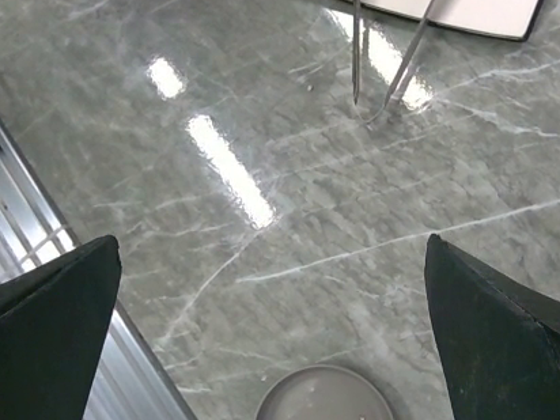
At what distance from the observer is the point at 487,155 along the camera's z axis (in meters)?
0.404

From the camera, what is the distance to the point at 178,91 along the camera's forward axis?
47.1cm

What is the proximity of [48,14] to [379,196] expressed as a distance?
0.359 metres

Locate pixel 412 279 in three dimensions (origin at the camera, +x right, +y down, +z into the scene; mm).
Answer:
(104, 54, 423)

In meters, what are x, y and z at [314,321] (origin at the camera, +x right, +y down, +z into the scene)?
(0.029, 0.091, 0.445)

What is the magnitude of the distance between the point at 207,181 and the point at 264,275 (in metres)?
0.095

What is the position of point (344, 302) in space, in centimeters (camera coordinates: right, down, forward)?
(5.2, 7.5, 43.8)

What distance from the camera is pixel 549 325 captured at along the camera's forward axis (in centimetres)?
8.5

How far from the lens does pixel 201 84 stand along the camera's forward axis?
0.465m

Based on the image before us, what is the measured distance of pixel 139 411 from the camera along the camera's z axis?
490mm

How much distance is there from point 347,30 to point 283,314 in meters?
0.241

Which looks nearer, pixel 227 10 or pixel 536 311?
pixel 536 311

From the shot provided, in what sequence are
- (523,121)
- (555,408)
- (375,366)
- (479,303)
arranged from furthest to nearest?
(375,366) > (523,121) > (479,303) > (555,408)

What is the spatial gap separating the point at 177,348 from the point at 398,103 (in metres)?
0.283

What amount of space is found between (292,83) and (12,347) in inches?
14.76

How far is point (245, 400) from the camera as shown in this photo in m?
0.464

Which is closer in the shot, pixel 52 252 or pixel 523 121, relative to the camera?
pixel 523 121

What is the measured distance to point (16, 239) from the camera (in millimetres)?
520

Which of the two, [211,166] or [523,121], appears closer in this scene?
[523,121]

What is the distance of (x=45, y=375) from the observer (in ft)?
0.355

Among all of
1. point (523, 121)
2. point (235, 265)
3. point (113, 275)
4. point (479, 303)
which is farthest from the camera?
point (235, 265)

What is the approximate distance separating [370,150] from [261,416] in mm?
235

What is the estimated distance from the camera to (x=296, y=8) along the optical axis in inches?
17.32
